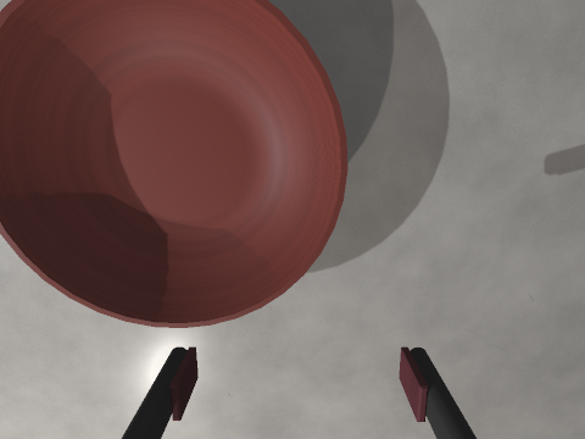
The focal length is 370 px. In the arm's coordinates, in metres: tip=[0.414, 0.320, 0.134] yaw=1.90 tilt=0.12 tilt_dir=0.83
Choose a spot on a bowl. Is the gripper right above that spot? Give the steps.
Bowl: pixel (156, 153)
Spot straight below the gripper: (288, 246)
Gap right in the picture ≈ -0.069 m
Gap up in the picture ≈ 0.048 m
Picture right, in the arm's axes = (cos(yaw), sin(yaw)) = (cos(1.90), sin(1.90)) = (-0.323, 0.946)
Picture up, in the arm's axes = (-sin(yaw), cos(yaw)) = (-0.946, -0.323)
Move = gap right × picture right + gap up × picture up = -0.069 × (-0.323, 0.946) + 0.048 × (-0.946, -0.323) = (-0.023, -0.081) m
New position = tip + move = (0.414, 0.320) + (-0.023, -0.081) = (0.391, 0.239) m
Distance to move = √((-0.023)² + (-0.081)²) = 0.084 m
Lined up (within 0.02 m)? 0.084 ≥ 0.02, so no
